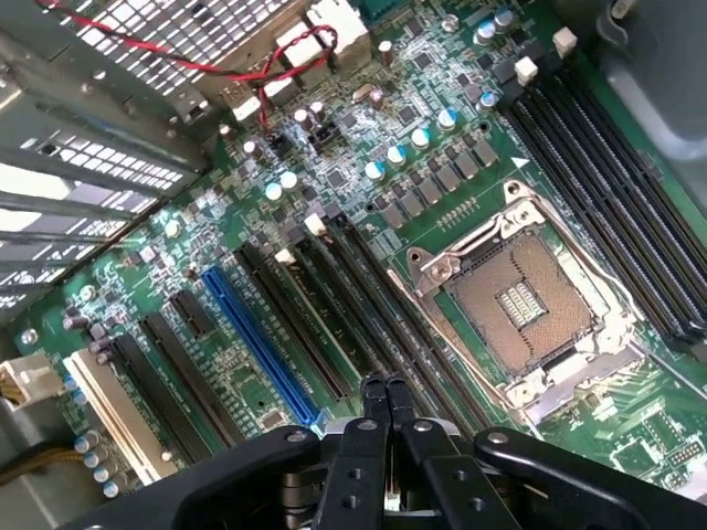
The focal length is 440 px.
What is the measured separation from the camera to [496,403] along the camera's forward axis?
208 mm

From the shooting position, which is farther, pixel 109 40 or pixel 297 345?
pixel 297 345

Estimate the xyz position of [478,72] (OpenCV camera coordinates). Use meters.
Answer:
(0.060, -0.095, 0.207)

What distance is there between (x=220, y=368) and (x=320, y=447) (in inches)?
5.25

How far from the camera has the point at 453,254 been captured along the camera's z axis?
20.6 centimetres

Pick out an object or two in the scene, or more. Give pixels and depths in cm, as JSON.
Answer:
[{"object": "empty processor socket", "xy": [525, 304], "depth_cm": 20.7}]

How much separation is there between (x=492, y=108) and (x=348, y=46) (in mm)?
74

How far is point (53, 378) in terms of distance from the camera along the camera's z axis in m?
0.226

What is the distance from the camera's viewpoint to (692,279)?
19.7 centimetres

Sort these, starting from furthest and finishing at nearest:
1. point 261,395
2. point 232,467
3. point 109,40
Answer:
point 261,395
point 109,40
point 232,467

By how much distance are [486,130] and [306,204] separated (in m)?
0.094

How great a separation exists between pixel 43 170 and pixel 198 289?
9.5 centimetres

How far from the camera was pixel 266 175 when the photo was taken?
218 mm

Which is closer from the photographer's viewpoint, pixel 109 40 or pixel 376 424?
pixel 376 424

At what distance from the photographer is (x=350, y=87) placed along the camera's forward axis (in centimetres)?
21.3

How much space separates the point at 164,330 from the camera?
21.9 centimetres

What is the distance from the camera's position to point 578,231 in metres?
0.204

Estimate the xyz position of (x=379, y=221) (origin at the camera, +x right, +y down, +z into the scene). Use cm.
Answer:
(1.3, -2.4, 21.3)
